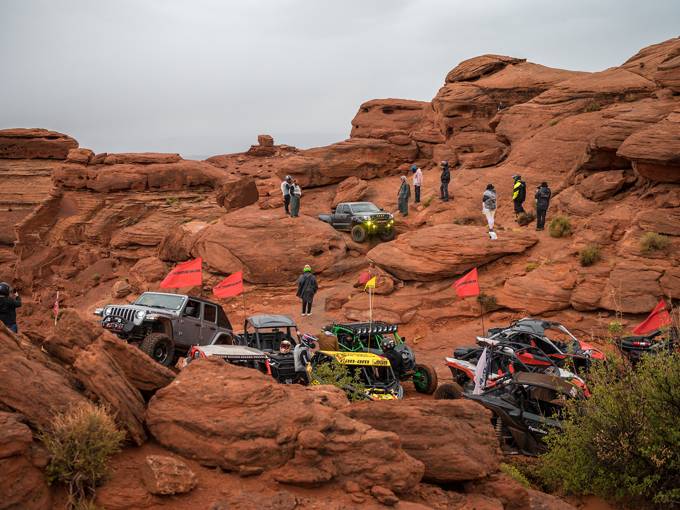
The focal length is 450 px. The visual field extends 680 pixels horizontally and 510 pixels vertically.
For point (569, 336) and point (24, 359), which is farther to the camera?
point (569, 336)

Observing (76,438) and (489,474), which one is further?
(489,474)

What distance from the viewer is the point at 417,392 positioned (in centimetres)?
1195

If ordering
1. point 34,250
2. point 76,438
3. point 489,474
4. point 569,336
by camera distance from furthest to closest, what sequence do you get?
1. point 34,250
2. point 569,336
3. point 489,474
4. point 76,438

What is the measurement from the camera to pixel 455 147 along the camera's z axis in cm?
3079

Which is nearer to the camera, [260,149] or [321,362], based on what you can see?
[321,362]

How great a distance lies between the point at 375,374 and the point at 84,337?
20.3 ft

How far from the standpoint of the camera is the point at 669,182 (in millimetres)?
16358

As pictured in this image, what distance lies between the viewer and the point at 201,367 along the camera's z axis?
5.93m

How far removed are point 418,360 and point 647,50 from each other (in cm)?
2445

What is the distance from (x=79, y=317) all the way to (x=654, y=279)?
53.0 ft

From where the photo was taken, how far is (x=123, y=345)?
19.1 feet

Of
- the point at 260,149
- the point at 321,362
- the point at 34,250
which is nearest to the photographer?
the point at 321,362

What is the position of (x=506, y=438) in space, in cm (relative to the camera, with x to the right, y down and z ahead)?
(321, 354, 865)

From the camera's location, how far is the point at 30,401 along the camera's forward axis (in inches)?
186

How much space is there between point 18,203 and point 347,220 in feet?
124

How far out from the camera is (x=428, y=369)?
460 inches

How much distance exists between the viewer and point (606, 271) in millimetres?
15694

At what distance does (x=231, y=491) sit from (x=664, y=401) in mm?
6170

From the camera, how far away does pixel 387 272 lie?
20.0 meters

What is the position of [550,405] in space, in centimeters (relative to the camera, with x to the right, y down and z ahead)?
(413, 295, 881)

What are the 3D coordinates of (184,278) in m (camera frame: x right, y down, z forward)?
(-5.23, 0.79, 14.96)

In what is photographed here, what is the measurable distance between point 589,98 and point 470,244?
12.7 metres
